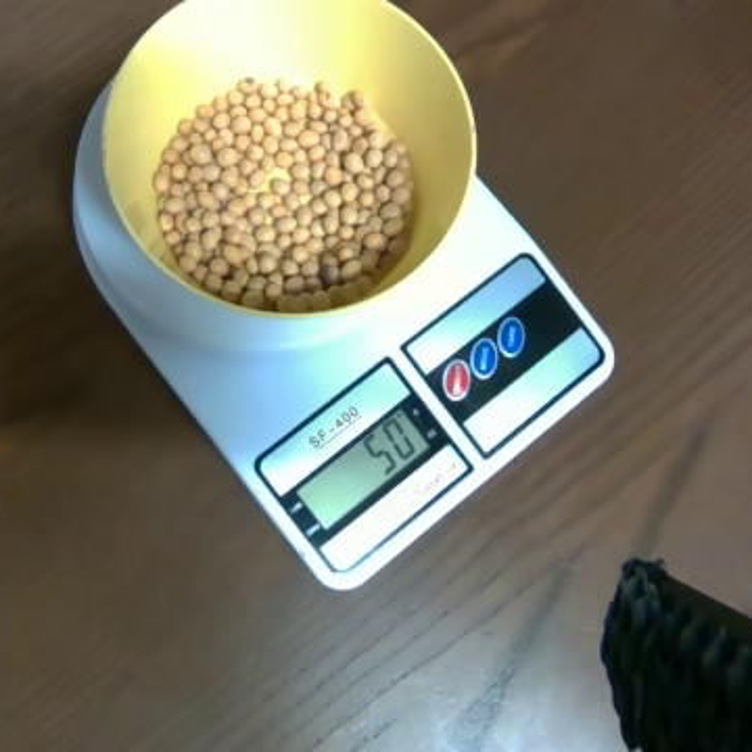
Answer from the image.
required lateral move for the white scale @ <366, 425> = Right
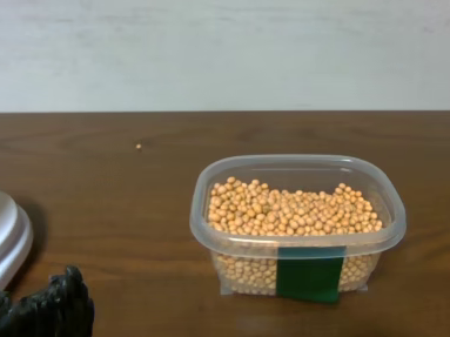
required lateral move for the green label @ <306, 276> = Right
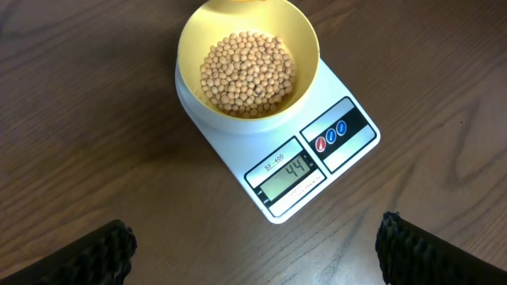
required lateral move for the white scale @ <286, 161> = Right
